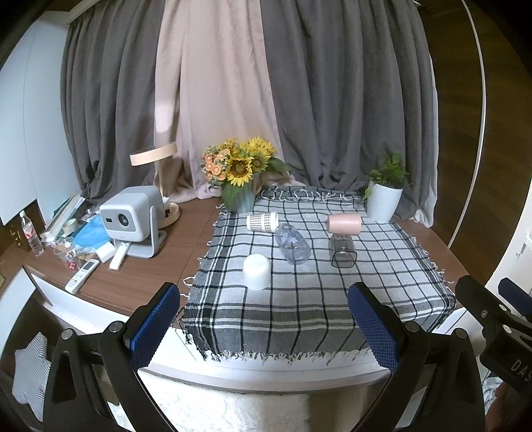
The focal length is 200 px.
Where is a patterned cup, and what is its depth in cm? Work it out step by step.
Position in the image: (262, 221)
Edges: (246, 223), (278, 222)
Span in the image = √((278 − 246)² + (223 − 222)²) = 32 px
Real span ≈ 10.2 cm
Depth = focal length × real span ÷ span in the image = 200 × 10.2 ÷ 32 = 63.7 cm
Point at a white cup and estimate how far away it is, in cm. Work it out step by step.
Position in the image: (256, 271)
Edges: (255, 290), (257, 254)
Span in the image = √((257 − 255)² + (290 − 254)²) = 36 px
Real span ≈ 8.4 cm
Depth = focal length × real span ÷ span in the image = 200 × 8.4 ÷ 36 = 46.7 cm
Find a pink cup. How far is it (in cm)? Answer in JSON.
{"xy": [344, 224], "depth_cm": 61.1}
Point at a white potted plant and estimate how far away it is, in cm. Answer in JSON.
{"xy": [383, 196], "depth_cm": 64.3}
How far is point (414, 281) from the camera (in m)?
0.439
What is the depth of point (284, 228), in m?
0.555
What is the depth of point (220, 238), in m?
0.622
